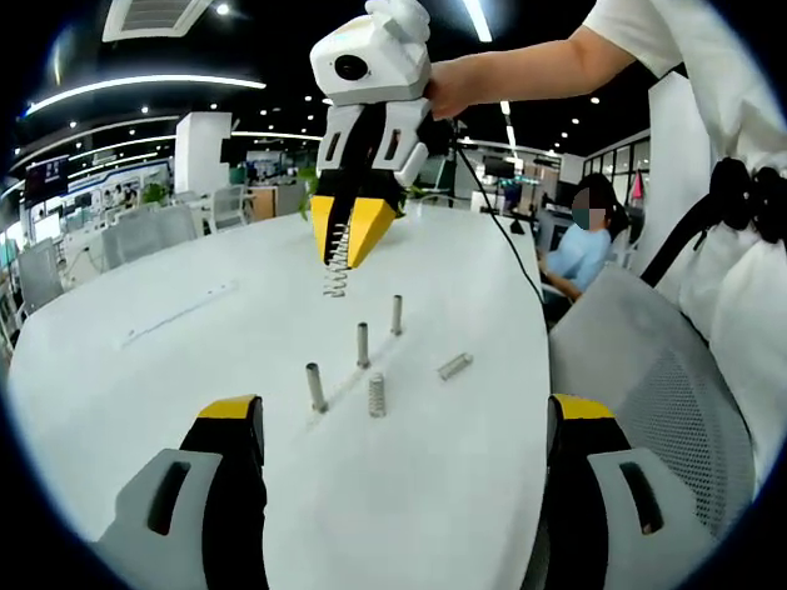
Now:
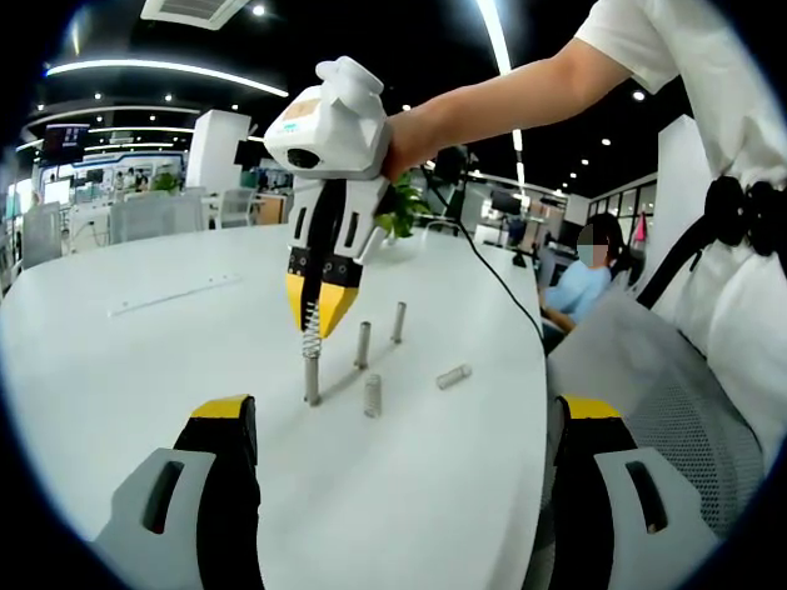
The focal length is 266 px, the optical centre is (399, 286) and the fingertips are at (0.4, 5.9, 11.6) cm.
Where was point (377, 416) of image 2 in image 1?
[382, 415]
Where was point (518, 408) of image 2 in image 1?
[521, 394]
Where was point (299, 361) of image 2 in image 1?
[302, 372]
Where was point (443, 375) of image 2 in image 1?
[445, 366]
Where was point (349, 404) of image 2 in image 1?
[354, 406]
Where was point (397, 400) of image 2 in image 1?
[400, 396]
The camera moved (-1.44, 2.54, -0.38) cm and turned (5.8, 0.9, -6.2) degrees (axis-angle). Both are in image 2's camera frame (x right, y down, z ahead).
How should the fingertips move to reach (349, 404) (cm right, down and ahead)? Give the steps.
Same point in image 1: (354, 406)
Lens distortion: small
Corrected for the turn = (354, 406) rotated by (-5.8, -0.9, 6.2) degrees = (332, 434)
Shift in y = 434 - 404 = 30 px
Pixels from centre = 434 - 286 = 148 px
Depth = (focal length * move down - pixels from centre * move ahead) / shift = (266 * 2.54 - 148 * (-0.38)) / 30 = (675.64 - (-56.24)) / 30 = 731.88 / 30 = 24.4 cm
Right of the camera ~ -5.0 cm
Down from the camera ~ 11.8 cm
From the fingertips = (right, down, depth) - fingertips = (-5.0, 11.8, 24.4) - (0.4, 5.9, 11.6) = (-5.4, 5.9, 12.8) cm
Would closing now pinch that exact spot? no
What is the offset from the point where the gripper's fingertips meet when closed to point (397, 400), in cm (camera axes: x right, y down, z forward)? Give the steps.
Same point in image 1: (400, 396)
Lens distortion: small
Corrected for the turn = (400, 396) rotated by (-5.8, -0.9, 6.2) degrees = (382, 428)
Shift in y = 428 - 400 = 28 px
Pixels from centre = 428 - 286 = 142 px
Depth = (focal length * move down - pixels from centre * move ahead) / shift = (266 * 2.54 - 142 * (-0.38)) / 28 = (675.64 - (-53.96)) / 28 = 729.6 / 28 = 26.1 cm
Right of the camera ~ -0.3 cm
Down from the camera ~ 12.0 cm
From the fingertips = (right, down, depth) - fingertips = (-0.3, 12.0, 26.1) - (0.4, 5.9, 11.6) = (-0.7, 6.1, 14.5) cm
Would closing now pinch that exact spot? no
